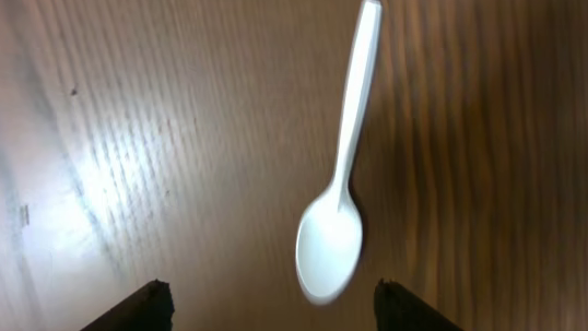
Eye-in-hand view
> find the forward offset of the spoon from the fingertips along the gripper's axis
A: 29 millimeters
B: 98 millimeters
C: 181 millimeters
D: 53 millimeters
B
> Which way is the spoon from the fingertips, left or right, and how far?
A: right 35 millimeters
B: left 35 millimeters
A
